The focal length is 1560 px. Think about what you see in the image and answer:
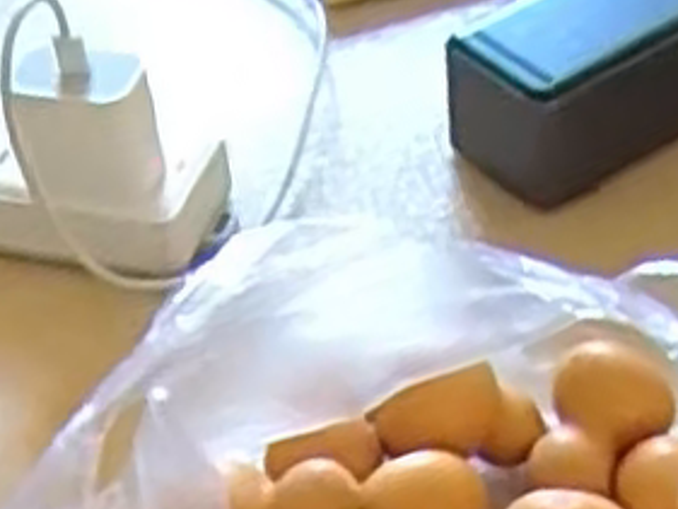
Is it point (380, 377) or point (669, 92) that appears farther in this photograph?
point (669, 92)

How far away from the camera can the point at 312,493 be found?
40.0 cm

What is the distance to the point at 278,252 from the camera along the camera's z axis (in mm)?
357

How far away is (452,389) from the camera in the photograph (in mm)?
419

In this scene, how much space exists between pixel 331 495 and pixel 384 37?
0.912ft

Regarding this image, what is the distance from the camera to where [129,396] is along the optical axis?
1.156 ft

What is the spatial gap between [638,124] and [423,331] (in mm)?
191

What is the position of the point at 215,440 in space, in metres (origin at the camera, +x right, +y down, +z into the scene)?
(-0.031, 0.046, 0.396)

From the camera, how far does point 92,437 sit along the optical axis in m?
0.35

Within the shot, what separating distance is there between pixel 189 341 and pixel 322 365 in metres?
0.05

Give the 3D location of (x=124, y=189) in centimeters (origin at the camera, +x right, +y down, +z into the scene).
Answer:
(-6.9, -2.1, 50.5)

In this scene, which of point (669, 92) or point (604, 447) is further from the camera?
point (669, 92)

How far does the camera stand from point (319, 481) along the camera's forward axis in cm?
40.2

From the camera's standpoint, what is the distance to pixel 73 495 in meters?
0.36

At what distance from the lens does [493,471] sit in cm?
44.1

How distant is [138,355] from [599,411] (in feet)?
0.48

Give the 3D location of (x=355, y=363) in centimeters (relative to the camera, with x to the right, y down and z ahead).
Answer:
(0.4, 2.6, 38.5)

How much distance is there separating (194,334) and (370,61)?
1.022 ft

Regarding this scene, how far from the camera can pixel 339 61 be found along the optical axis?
24.93 inches

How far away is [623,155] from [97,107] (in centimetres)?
19.0
